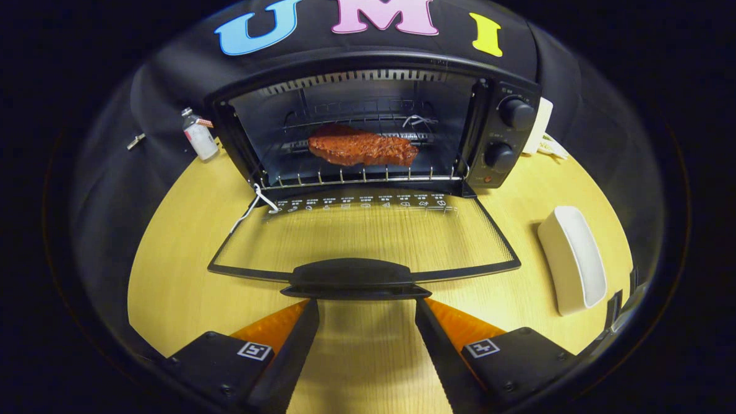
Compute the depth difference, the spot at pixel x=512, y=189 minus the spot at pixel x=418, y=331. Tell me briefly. Around 11.2 centimetres, I think.
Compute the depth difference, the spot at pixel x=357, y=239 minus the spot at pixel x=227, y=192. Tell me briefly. Around -8.9 centimetres, I think.
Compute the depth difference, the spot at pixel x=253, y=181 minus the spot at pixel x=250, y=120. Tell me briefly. Around 4.3 centimetres, I think.
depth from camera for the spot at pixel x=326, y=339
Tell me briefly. About 14.7 centimetres.
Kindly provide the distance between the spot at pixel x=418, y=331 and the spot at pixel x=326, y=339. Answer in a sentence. It's about 8.6 centimetres.
